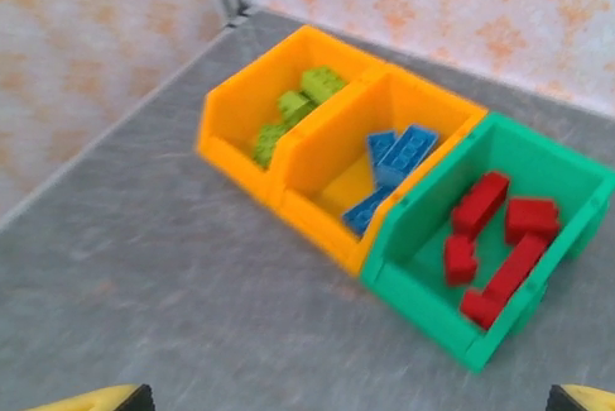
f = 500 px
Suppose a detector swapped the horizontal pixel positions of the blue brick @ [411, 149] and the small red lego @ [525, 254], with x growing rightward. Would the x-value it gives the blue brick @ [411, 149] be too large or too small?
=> too large
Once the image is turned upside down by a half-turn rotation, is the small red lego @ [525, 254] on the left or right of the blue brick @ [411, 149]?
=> left
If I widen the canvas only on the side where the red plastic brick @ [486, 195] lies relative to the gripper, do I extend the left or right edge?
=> right
